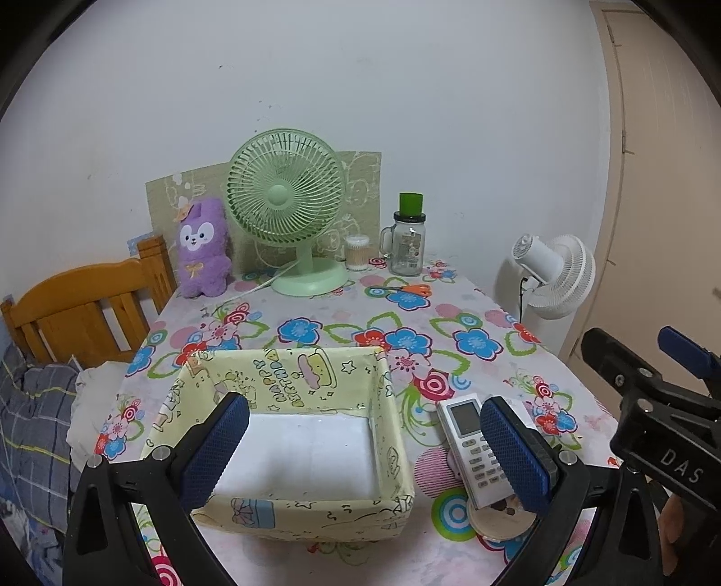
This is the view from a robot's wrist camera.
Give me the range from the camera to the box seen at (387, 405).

7.9in.

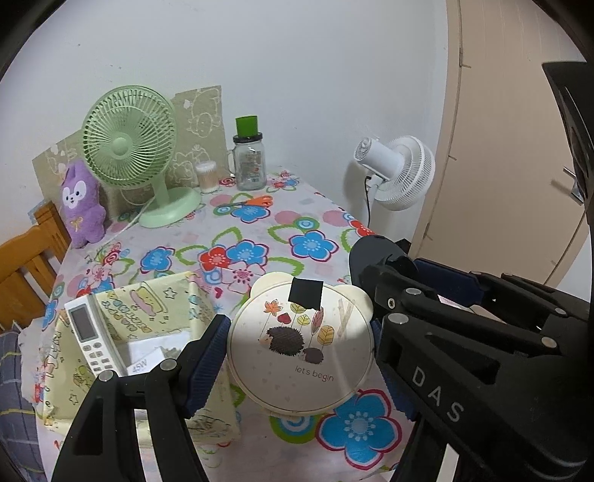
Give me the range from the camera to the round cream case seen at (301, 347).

4.1in.

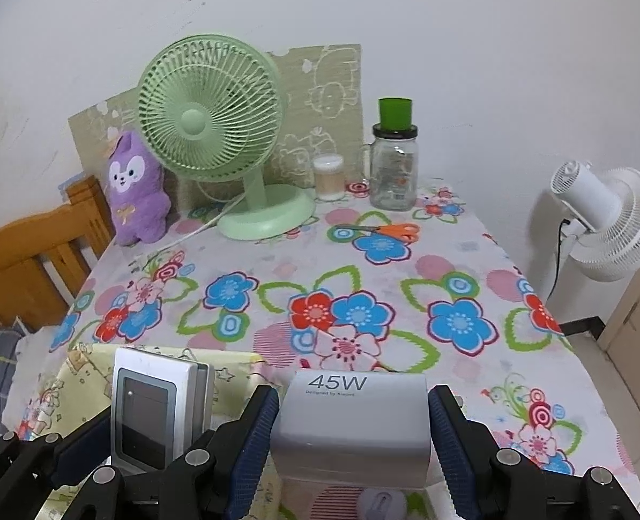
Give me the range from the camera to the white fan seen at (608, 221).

19.7in.

